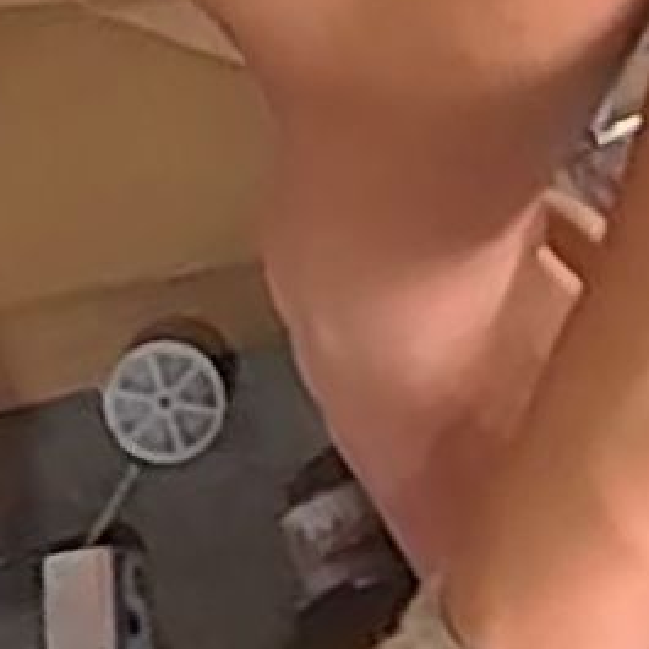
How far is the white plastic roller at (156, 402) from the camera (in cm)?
57.2
